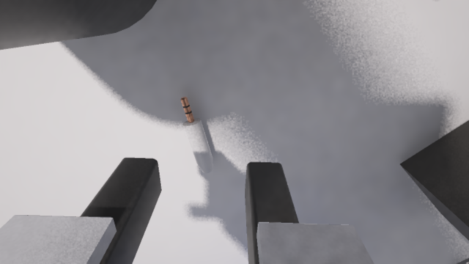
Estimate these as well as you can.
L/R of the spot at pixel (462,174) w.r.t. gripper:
Right
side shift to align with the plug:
Left 7 mm
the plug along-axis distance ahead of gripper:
34 mm
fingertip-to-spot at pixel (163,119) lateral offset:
Left 27 mm
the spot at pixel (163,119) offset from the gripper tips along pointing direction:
44 mm
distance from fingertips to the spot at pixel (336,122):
82 mm
